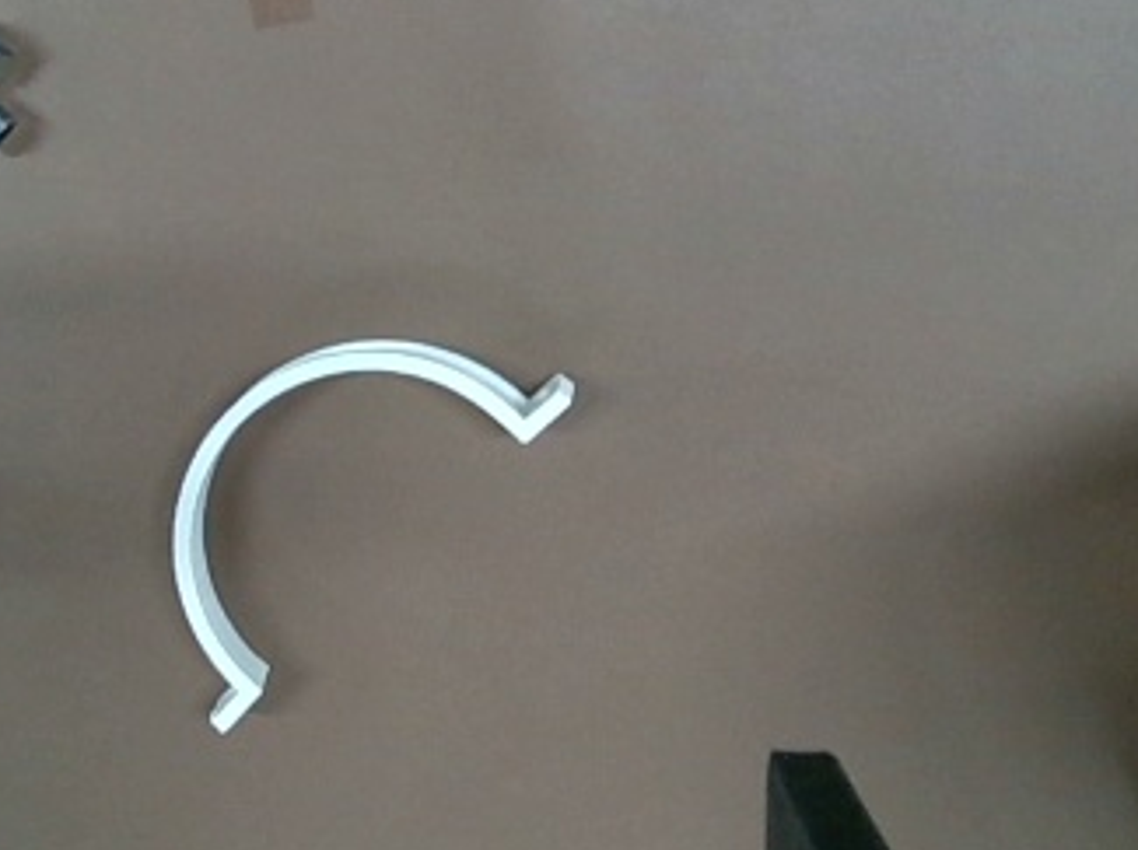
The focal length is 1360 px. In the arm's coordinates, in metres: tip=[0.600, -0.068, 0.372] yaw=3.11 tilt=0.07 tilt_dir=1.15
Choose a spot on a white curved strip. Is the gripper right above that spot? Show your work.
White curved strip: pixel (460, 376)
Spot straight below the gripper: (460, 279)
Gap right in the picture ≈ -0.001 m
Gap up in the picture ≈ -0.035 m
Picture right, in the arm's axes = (cos(yaw), sin(yaw)) = (cos(3.11), sin(3.11)) = (-1.000, 0.032)
Picture up, in the arm's axes = (-sin(yaw), cos(yaw)) = (-0.032, -1.000)
Move = gap right × picture right + gap up × picture up = -0.001 × (-1.000, 0.032) + (-0.035) × (-0.032, -1.000) = (0.002, 0.035) m
Goal = tip + move = (0.600, -0.068) + (0.002, 0.035) = (0.602, -0.033) m
Distance to move = √(0.002² + 0.035²) = 0.035 m
Lined up (within 0.02 m)? 0.035 ≥ 0.02, so no
